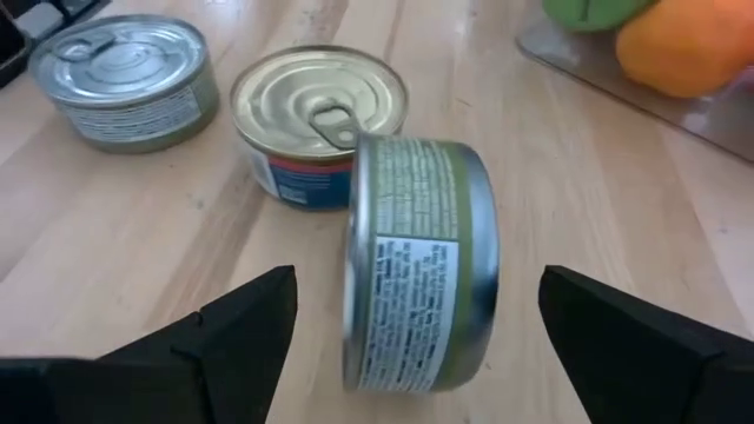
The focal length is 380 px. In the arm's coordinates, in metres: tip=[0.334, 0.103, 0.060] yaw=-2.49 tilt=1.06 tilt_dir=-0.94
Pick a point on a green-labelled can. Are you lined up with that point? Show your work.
Green-labelled can: pixel (415, 267)
Spot straight below the gripper: (415, 277)
Gap right in the image ≈ -0.002 m
Gap up in the image ≈ -0.006 m (as if seen from straight overhead; perspective puts the point's pixel above the landing spot)
Image right, in the arm's axes = (cos(yaw), sin(yaw)) = (cos(-2.49), sin(-2.49)) = (-0.795, -0.606)
Image up, in the arm's axes = (-sin(yaw), cos(yaw)) = (0.606, -0.795)
Move = gap right × image right + gap up × image up = -0.002 × (-0.795, -0.606) + (-0.006) × (0.606, -0.795) = (-0.002, 0.006) m
Goal = tip + move = (0.334, 0.103) + (-0.002, 0.006) = (0.332, 0.109) m
Length of the move = √((-0.002)² + 0.006²) = 0.006 m
Lined up (within 0.02 m)? 0.006 < 0.02, so yes
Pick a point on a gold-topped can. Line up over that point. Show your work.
Gold-topped can: pixel (316, 118)
Spot straight below the gripper: (415, 277)
Gap right in the image ≈ -0.039 m
Gap up in the image ≈ 0.091 m
Image right, in the arm's axes = (cos(yaw), sin(yaw)) = (cos(-2.49), sin(-2.49)) = (-0.795, -0.606)
Image up, in the arm's axes = (-sin(yaw), cos(yaw)) = (0.606, -0.795)
Move = gap right × image right + gap up × image up = -0.039 × (-0.795, -0.606) + 0.091 × (0.606, -0.795) = (0.086, -0.049) m
Goal = tip + move = (0.334, 0.103) + (0.086, -0.049) = (0.420, 0.054) m
Length of the move = √(0.086² + (-0.049)²) = 0.099 m
Already lined up (within 0.02 m)? 0.099 ≥ 0.02, so no
